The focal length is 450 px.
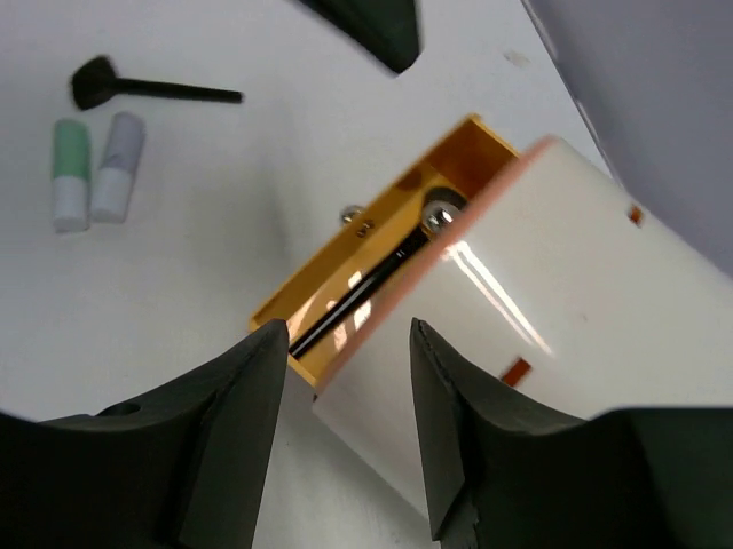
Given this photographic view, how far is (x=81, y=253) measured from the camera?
0.43 metres

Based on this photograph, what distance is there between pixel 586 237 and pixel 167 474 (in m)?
0.20

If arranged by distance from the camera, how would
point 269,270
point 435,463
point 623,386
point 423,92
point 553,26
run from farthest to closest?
1. point 553,26
2. point 423,92
3. point 269,270
4. point 623,386
5. point 435,463

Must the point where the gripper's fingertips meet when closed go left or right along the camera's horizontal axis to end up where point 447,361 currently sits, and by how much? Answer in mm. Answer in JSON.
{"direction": "right", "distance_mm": 25}

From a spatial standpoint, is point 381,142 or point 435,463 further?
point 381,142

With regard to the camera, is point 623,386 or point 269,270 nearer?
point 623,386

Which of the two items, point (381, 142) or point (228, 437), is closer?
point (228, 437)

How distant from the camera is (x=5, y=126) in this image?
0.47 meters

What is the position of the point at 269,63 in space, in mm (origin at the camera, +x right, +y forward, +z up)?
(-119, 545, 267)

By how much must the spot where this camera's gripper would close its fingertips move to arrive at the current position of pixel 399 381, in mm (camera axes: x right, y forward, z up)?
(20, 48, -27)

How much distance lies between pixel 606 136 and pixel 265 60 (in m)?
0.45

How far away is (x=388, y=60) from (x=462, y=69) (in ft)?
1.44

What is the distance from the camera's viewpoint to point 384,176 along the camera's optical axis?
504 millimetres

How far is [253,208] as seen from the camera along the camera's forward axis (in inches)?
18.47

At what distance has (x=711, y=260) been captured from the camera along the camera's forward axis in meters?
0.47

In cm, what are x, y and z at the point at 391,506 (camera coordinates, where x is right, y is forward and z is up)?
(2.1, 38.0, -19.2)

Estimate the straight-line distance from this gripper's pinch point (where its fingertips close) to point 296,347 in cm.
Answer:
17.3

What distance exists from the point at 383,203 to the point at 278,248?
17.1cm

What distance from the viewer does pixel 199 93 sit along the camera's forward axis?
510 mm

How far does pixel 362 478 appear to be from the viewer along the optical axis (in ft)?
1.26

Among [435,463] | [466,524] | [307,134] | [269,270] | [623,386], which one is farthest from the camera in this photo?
[307,134]

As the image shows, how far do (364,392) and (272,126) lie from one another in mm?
396

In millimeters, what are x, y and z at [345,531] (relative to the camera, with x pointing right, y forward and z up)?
(-18, 369, -208)

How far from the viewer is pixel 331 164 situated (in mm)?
501

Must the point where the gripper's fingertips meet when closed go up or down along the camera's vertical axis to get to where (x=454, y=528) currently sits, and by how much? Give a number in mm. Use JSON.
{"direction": "down", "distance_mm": 30}

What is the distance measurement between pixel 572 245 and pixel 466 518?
0.16 meters

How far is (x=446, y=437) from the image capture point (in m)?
0.09
